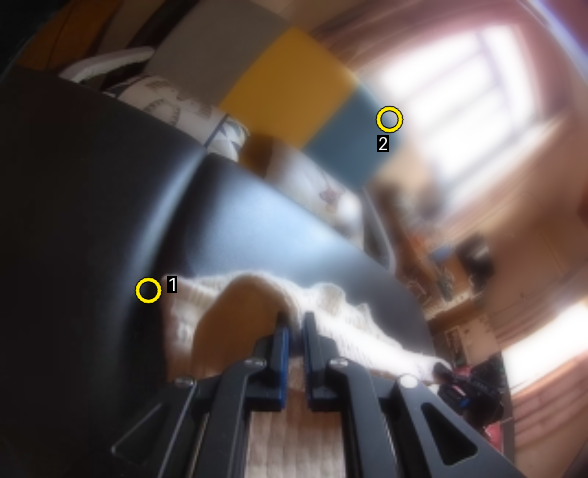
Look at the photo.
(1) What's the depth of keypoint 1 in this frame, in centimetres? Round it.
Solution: about 18 cm
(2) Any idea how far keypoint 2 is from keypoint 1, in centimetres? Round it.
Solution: about 111 cm
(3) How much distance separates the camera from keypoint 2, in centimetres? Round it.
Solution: about 84 cm
